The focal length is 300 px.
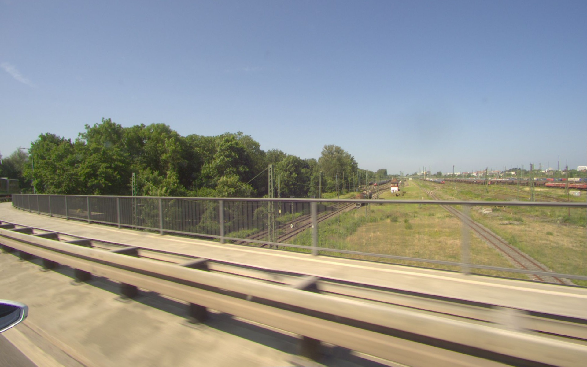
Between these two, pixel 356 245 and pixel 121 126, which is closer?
pixel 356 245

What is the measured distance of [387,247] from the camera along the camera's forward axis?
41665mm

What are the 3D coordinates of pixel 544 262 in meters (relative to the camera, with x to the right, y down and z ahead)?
(28.07, 7.94, 33.60)

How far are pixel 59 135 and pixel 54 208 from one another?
68803 millimetres

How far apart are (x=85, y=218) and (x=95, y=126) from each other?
232 feet

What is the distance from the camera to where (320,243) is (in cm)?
4057

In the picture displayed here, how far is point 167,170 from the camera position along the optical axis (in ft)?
228

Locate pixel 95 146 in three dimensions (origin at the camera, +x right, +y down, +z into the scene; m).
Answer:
(-35.66, -7.35, 54.00)

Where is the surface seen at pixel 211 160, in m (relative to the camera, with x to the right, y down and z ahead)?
(-22.06, -7.34, 79.91)

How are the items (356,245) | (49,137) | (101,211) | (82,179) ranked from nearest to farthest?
(101,211), (356,245), (82,179), (49,137)

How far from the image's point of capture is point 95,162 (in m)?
49.6

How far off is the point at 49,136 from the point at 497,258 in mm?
82478

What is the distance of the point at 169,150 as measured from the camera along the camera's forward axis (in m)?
76.8

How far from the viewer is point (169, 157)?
70049 millimetres

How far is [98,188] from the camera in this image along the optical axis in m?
48.0

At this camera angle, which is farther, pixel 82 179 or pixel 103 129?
pixel 103 129

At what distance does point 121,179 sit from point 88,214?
52.0 metres

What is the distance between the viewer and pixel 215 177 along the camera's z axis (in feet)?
246

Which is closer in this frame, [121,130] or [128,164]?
[128,164]

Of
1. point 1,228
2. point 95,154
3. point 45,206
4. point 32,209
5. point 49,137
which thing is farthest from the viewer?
point 49,137

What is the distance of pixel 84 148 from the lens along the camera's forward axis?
53.7 metres

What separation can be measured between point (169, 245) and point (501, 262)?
38007 millimetres

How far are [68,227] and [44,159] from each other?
182ft
